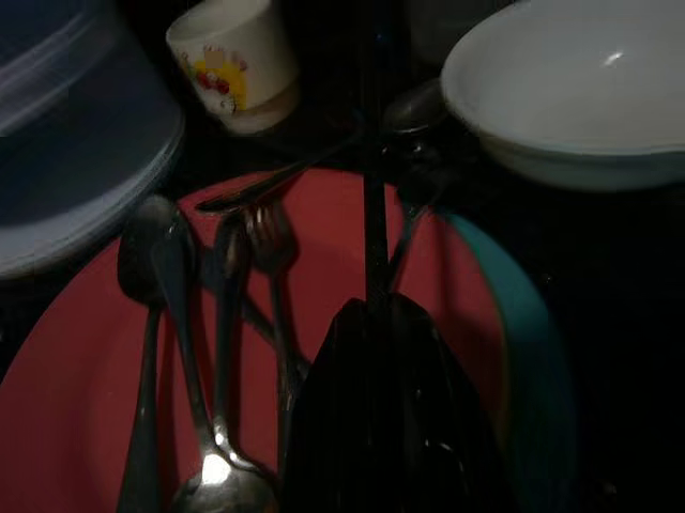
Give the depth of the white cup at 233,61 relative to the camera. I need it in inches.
12.0 in
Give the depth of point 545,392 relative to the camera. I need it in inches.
5.5 in
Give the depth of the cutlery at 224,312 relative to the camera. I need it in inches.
7.5 in
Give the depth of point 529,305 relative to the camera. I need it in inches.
6.3 in
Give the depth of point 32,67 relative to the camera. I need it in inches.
9.7 in
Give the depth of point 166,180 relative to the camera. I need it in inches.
13.1 in
